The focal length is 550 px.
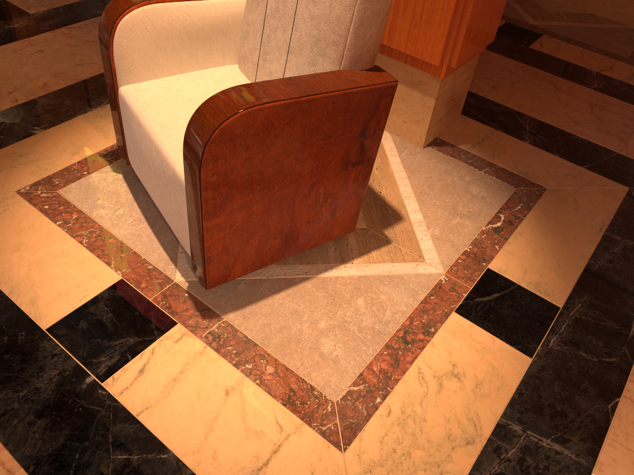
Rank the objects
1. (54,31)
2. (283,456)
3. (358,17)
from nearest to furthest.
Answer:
(283,456)
(358,17)
(54,31)

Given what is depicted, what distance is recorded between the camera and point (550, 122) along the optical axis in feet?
8.15

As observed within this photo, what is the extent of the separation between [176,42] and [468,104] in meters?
1.41

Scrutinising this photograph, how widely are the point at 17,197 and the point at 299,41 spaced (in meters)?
1.06

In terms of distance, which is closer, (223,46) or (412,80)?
(223,46)

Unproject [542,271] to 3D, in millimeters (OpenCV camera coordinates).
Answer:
(727, 179, 1768)

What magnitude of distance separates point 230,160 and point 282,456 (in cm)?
69

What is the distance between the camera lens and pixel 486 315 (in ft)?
5.28

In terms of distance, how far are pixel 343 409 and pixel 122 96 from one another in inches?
43.9

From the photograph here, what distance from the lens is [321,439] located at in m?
1.28

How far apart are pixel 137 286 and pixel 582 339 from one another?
50.6 inches

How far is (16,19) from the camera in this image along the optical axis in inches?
108

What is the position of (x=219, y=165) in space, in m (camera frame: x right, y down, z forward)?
(-0.23, -0.12, 1.27)

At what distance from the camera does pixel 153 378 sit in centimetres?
136

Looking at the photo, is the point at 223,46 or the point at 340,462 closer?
the point at 340,462

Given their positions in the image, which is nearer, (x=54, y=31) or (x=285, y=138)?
(x=285, y=138)

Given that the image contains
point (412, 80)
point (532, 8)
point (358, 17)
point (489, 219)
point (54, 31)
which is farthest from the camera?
point (532, 8)

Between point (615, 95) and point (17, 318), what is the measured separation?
2.76 m

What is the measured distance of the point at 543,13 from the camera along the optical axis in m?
3.50

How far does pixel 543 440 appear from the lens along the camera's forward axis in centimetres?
133

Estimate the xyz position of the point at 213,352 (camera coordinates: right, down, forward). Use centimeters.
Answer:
(-27, 36, 143)

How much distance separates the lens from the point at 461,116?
2.44 metres

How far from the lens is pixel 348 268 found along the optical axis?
170cm
